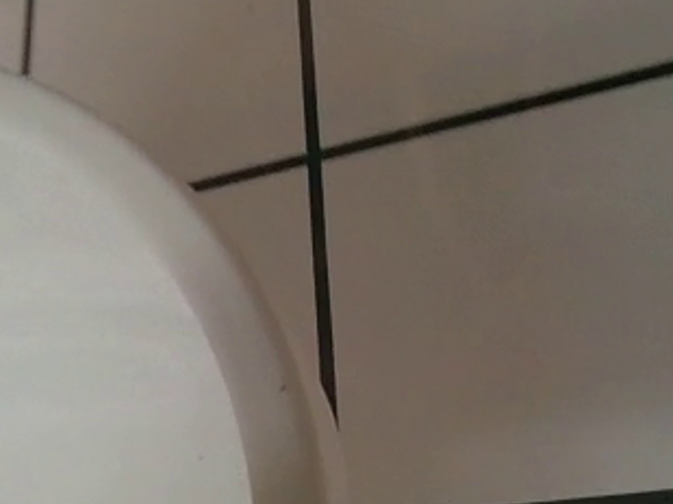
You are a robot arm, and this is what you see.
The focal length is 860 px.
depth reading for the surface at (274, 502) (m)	0.078
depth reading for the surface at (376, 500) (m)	0.195
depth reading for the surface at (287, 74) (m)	0.251
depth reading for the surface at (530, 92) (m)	0.224
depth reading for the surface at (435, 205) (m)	0.220
